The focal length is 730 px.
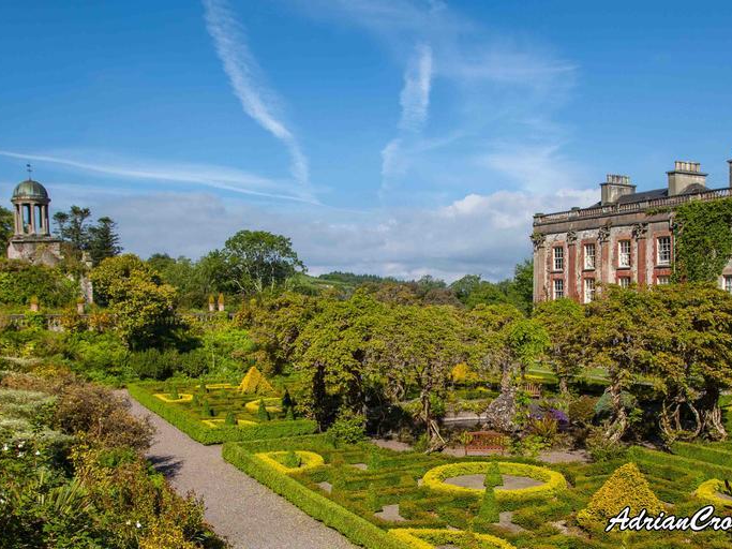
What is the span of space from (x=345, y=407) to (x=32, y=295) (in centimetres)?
3067

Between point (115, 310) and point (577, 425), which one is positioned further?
point (115, 310)

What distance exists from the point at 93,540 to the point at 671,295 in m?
17.0

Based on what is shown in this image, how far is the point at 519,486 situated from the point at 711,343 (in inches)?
288

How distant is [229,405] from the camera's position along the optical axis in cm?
3007

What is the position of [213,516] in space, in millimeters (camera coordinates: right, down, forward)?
(-3457, 5508, 16801)

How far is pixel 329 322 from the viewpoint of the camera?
927 inches

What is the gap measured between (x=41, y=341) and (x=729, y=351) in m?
32.2

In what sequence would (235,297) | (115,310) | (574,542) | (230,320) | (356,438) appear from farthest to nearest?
(235,297) → (230,320) → (115,310) → (356,438) → (574,542)

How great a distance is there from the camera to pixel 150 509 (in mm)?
13323

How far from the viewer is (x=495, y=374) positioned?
23.5 m

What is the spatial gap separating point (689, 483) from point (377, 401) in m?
11.6

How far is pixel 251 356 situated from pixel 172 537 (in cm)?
2169

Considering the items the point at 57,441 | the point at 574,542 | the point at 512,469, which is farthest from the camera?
the point at 512,469

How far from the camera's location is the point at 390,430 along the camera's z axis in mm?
25173

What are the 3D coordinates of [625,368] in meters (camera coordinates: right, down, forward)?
(7.51, 2.72, 20.84)

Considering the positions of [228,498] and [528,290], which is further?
[528,290]

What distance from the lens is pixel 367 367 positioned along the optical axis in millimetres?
22424

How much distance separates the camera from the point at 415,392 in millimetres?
31905

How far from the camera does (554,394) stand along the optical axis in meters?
32.8

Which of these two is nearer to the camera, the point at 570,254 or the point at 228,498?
the point at 228,498

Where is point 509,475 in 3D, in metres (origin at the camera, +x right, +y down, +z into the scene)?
(3.83, 5.35, 19.31)

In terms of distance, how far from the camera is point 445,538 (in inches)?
558
